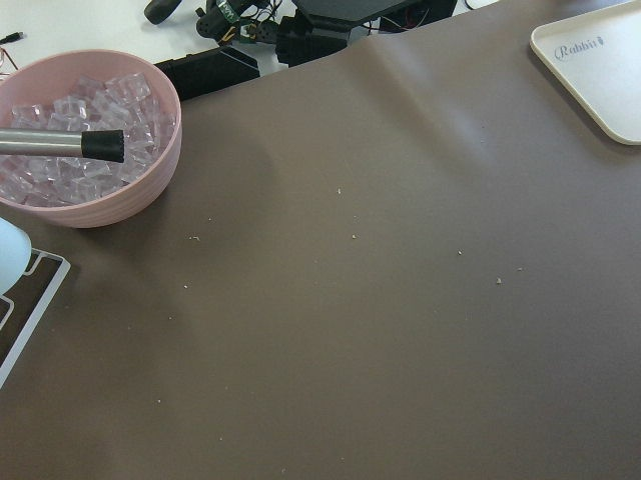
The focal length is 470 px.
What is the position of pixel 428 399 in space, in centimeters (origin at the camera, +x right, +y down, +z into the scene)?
(9.8, 14.3, 42.4)

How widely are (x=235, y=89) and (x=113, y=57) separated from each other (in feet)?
0.487

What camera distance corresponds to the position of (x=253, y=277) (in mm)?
476

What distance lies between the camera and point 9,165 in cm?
46.3

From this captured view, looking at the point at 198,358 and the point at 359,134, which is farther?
the point at 359,134

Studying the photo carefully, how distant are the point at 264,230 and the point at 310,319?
111mm

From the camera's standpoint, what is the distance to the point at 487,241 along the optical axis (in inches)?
19.79

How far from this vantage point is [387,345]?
1.465 feet

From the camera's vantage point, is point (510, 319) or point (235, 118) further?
point (235, 118)

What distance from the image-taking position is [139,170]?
485mm

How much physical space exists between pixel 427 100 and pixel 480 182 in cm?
13.5

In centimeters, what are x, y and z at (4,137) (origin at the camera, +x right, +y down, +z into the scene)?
(-28.3, -9.4, 41.4)

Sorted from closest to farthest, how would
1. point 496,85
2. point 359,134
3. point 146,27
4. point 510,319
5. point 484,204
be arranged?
1. point 510,319
2. point 484,204
3. point 359,134
4. point 496,85
5. point 146,27

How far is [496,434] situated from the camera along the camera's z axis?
1.351 ft

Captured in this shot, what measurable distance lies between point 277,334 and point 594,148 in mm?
442

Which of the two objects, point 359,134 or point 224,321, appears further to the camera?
point 359,134

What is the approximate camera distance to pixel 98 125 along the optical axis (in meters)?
0.492

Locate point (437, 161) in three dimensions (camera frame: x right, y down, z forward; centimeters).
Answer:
(13.7, -9.6, 55.1)

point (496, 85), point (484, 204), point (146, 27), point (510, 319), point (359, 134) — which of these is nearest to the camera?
point (510, 319)

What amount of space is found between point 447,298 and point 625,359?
0.578ft

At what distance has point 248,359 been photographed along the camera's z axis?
43.7cm

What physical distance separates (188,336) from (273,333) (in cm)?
8.1

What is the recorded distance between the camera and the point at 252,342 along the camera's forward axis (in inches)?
17.51
